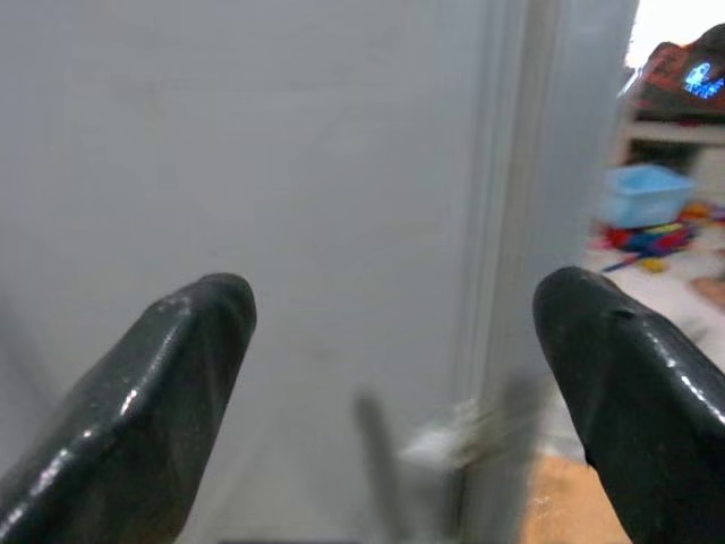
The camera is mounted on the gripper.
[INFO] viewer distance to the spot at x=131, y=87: 20.4 cm
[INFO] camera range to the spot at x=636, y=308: 7.3 cm
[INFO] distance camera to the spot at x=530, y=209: 16.9 cm
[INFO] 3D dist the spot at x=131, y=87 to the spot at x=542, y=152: 17.7 cm
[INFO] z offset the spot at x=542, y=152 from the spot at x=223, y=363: 7.6 cm
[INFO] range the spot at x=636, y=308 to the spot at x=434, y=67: 11.2 cm
